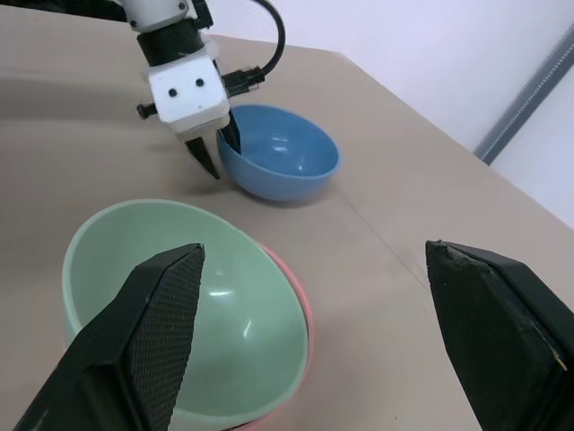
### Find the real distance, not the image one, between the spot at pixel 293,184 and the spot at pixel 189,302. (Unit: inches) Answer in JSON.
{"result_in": 9.7}

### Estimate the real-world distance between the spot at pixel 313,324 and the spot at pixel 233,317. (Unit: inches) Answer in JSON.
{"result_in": 2.7}

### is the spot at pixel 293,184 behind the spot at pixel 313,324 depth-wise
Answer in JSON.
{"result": true}

